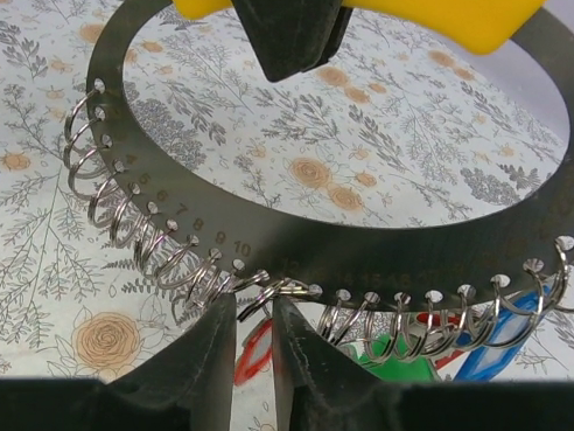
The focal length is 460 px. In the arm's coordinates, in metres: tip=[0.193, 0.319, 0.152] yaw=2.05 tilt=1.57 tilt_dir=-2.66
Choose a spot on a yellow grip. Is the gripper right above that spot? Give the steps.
Yellow grip: pixel (475, 4)
Spot straight below the gripper: (252, 306)
Gap right in the picture ~ 0.026 m
Gap up in the picture ~ 0.013 m
Picture right, in the arm's axes = (cos(yaw), sin(yaw)) = (cos(2.05), sin(2.05)) = (-0.461, 0.887)
Picture up, in the arm's axes = (-sin(yaw), cos(yaw)) = (-0.887, -0.461)
Move = gap right * picture right + gap up * picture up = 0.026 * (-0.461, 0.887) + 0.013 * (-0.887, -0.461) = (-0.024, 0.017) m
Target = tip + move = (0.193, 0.319) + (-0.024, 0.017) = (0.169, 0.336) m
Distance to move = sqrt((-0.024)**2 + 0.017**2) = 0.029 m
Lined up (within 0.02 m)? 0.029 >= 0.02, so no
